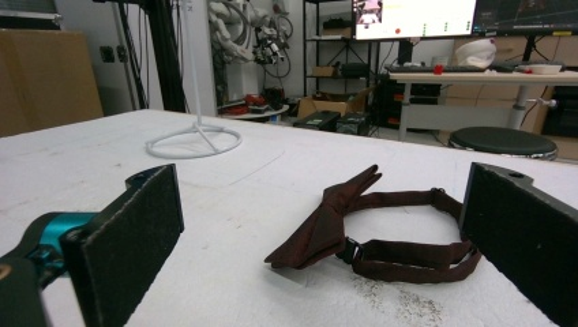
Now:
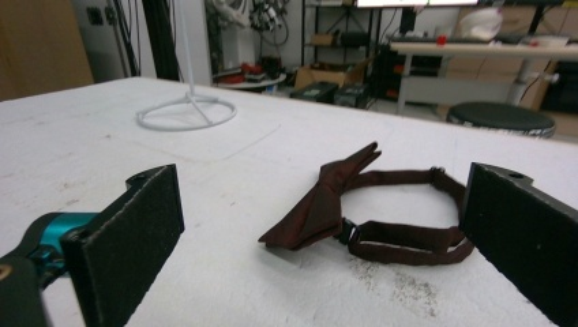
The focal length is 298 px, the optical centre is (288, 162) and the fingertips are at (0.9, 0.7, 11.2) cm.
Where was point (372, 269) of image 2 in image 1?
[376, 287]
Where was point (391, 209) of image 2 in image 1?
[394, 229]
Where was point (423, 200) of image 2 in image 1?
[424, 221]
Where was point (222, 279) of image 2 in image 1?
[230, 299]
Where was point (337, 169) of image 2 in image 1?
[339, 191]
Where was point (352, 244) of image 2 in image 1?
[356, 263]
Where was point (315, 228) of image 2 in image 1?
[319, 246]
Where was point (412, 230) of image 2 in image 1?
[413, 248]
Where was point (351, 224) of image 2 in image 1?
[354, 243]
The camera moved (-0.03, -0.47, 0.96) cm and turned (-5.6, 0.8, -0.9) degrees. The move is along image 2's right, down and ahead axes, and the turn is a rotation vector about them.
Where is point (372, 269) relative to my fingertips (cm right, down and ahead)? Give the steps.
Same point in image 1: (376, 287)
Lens distortion: small
With the camera's turn undone = (376, 287) rotated by (5.6, -0.8, 0.9) degrees = (367, 255)
Disparity in y = 255 - 269 = -14 px
Pixels from centre = 255 - 162 = 93 px
Depth = (focal length · move down - pixels from centre · move ahead) / disparity = (298 · (-0.47) - 93 · 0.96) / (-14) = (-140.06 - 89.28) / (-14) = -229.34 / (-14) = 16.4 cm
Right of the camera = (x - centre x) · depth / focal length = (372 - 288) · 16.4 / 298 = 4.6 cm
Down from the camera = (y - centre y) · depth / focal length = (269 - 162) · 16.4 / 298 = 5.9 cm
From the fingertips = (right, down, depth) - fingertips = (4.6, 5.9, 16.4) - (0.9, 0.7, 11.2) = (3.7, 5.2, 5.2) cm
Between the fingers? no
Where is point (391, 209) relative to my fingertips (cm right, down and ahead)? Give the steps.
Same point in image 1: (394, 229)
Lens distortion: small
With the camera's turn undone = (394, 229) rotated by (5.6, -0.8, 0.9) degrees = (387, 200)
Disparity in y = 200 - 209 = -9 px, too small to triangulate
Estimated depth ≈ 22.4 cm
Right of the camera = (x - centre x) · depth / focal length = (391 - 288) · 22.4 / 298 = 7.7 cm
Down from the camera = (y - centre y) · depth / focal length = (209 - 162) · 22.4 / 298 = 3.5 cm
From the fingertips = (right, down, depth) - fingertips = (7.7, 3.5, 22.4) - (0.9, 0.7, 11.2) = (6.8, 2.8, 11.2) cm
Between the fingers? no
